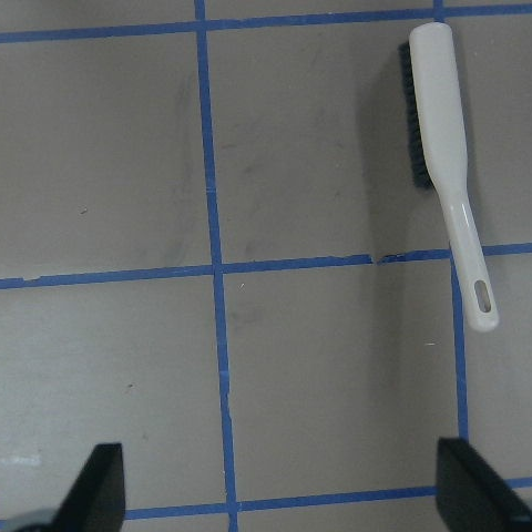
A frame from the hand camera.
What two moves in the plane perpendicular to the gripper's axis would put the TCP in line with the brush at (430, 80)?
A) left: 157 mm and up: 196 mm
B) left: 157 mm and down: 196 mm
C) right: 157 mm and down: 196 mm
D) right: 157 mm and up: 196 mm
D

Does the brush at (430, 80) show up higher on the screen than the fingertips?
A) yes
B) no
A

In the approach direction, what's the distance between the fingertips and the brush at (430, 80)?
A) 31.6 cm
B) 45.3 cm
A

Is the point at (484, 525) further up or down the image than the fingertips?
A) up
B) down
B

